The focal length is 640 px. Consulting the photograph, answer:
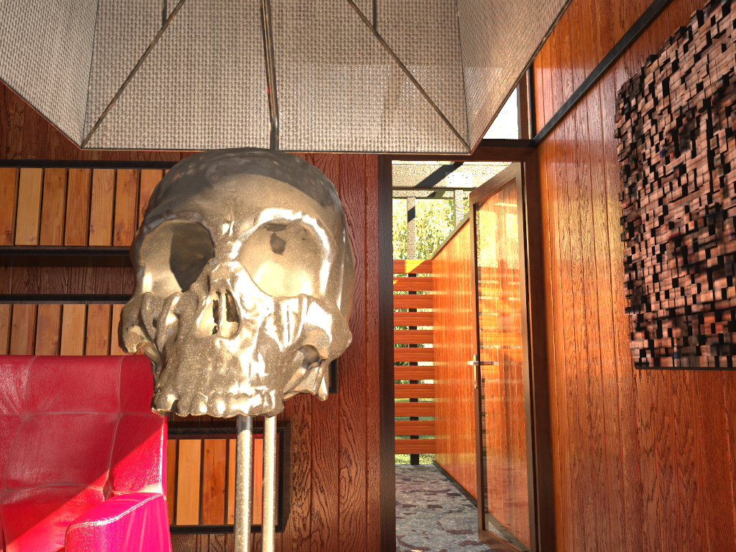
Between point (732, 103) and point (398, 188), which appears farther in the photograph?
point (398, 188)

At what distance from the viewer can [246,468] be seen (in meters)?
0.36

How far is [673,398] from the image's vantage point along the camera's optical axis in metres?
1.78

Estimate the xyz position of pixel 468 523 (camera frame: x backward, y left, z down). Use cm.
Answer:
(-375, -59, 146)

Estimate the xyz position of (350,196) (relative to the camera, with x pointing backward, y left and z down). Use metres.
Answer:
(-2.90, 0.08, -0.36)

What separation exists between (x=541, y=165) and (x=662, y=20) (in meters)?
1.10

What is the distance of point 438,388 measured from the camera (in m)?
5.82

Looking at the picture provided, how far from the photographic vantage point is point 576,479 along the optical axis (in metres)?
2.48

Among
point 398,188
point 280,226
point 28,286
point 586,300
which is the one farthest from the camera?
point 398,188

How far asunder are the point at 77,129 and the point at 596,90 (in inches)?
85.4

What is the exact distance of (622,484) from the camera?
2.09 meters

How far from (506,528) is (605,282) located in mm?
1496

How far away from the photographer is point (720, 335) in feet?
4.79

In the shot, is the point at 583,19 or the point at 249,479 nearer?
the point at 249,479

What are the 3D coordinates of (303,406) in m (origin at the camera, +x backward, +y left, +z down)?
(-2.76, 0.28, 0.57)

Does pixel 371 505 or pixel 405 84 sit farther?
pixel 371 505

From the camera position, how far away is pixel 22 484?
160cm

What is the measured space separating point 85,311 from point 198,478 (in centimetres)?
78

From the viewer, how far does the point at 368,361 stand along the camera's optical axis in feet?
9.20

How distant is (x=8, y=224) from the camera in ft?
8.17

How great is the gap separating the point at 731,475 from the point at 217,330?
5.30 ft

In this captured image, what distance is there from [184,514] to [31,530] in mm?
809

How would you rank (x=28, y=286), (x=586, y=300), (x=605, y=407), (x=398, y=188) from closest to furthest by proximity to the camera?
1. (x=605, y=407)
2. (x=586, y=300)
3. (x=28, y=286)
4. (x=398, y=188)
